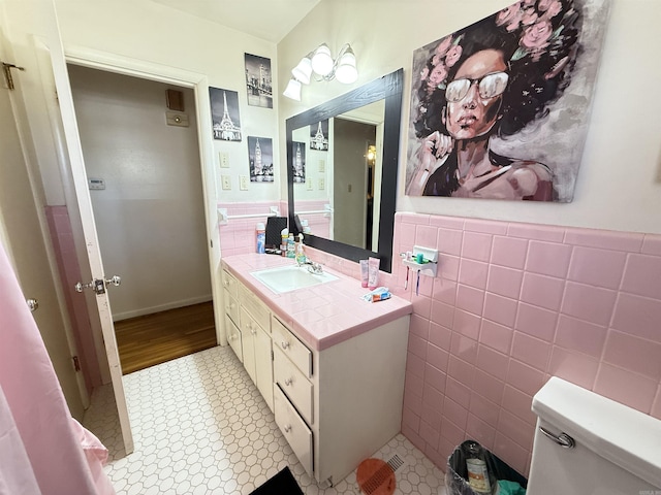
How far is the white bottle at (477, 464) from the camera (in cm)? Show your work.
Edge pixels: (471, 440), (481, 494)
Actual span ≈ 21.4 cm
Span in the image = √((481 − 471)² + (494 − 440)²) = 55 px
Focal length ≈ 260 px
Distance = focal length × actual span / span in the image = 260 × 21.4 / 55 = 101.2 cm
